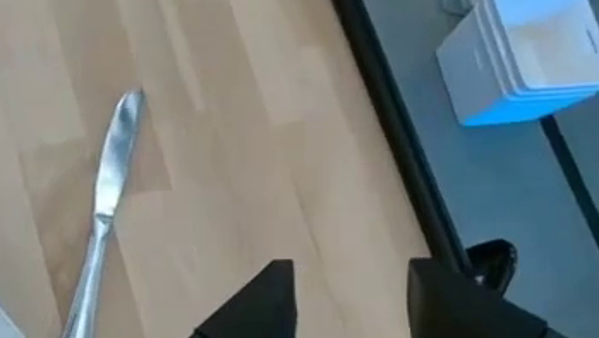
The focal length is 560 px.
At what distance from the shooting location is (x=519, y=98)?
5.017 feet

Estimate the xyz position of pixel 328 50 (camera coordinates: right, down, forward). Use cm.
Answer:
(2.6, -10.5, 50.5)

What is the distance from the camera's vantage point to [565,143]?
1.85 meters

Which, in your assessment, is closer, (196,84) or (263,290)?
(263,290)

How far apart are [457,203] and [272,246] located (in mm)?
1265

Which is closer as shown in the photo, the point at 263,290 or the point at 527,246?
the point at 263,290

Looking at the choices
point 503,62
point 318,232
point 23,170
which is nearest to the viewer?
point 23,170

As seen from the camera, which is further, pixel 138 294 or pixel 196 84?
pixel 196 84

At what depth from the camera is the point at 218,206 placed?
0.42 meters

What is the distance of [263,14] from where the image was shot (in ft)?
1.61

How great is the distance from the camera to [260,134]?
0.45m

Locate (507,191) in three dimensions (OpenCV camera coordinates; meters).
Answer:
(0.626, 0.068, 1.680)

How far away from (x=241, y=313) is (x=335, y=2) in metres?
0.48

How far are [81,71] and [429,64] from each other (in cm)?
145.9

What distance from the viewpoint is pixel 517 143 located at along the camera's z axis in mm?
1766

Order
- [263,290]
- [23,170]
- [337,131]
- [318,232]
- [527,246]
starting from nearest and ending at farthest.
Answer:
[263,290] < [23,170] < [318,232] < [337,131] < [527,246]

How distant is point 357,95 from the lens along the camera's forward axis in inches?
19.68

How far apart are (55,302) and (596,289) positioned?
1.73 m

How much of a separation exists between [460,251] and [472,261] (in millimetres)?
21

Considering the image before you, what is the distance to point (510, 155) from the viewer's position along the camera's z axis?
5.694 feet

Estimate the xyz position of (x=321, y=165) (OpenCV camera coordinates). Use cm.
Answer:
(1.8, -0.2, 46.2)

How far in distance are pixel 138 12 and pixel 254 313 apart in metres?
0.41

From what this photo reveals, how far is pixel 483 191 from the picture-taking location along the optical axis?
1.65m
